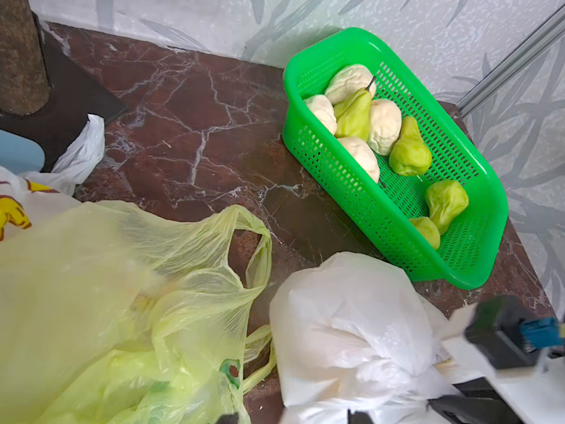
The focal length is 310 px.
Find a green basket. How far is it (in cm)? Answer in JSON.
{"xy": [380, 206], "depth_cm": 38.8}
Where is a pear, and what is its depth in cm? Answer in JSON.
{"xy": [411, 155], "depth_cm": 51.1}
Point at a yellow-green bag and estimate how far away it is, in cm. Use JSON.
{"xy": [90, 384], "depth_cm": 22.0}
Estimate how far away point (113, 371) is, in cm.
23.7
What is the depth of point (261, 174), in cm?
43.3
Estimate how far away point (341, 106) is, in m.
0.479
